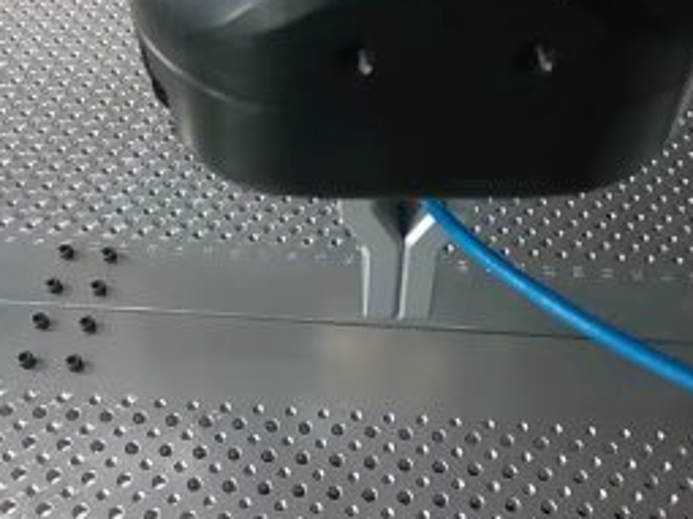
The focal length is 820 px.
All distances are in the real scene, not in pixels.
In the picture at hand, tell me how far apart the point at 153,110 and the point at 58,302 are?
20.2cm

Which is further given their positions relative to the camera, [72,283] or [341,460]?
[72,283]

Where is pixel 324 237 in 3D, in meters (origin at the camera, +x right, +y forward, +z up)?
(-0.016, 0.590, 0.016)

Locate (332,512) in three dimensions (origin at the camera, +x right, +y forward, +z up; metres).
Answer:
(-0.008, 0.456, -0.140)

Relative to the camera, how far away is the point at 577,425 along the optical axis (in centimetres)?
49.7

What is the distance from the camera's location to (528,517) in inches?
18.02

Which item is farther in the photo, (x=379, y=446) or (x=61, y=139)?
(x=61, y=139)

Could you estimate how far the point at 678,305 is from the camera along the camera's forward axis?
0.56 meters

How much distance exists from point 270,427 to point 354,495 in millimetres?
67

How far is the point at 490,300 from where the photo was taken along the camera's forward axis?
556 millimetres

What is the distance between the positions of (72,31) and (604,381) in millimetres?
545

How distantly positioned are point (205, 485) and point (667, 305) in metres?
0.32

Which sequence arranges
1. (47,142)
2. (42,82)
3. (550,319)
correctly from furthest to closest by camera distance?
(42,82) > (47,142) > (550,319)

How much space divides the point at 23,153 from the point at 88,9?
197 millimetres

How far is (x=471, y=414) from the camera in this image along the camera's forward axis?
499 mm

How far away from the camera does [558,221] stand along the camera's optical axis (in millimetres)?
606

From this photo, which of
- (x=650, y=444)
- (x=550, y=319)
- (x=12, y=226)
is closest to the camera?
(x=650, y=444)

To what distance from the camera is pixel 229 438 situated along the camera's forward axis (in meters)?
0.48

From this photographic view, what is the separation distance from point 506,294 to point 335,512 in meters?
0.19

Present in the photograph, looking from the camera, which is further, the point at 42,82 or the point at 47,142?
the point at 42,82

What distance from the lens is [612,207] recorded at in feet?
2.02

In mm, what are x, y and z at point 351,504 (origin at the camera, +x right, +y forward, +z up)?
(3, 459, -137)

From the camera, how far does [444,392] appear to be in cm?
50.9
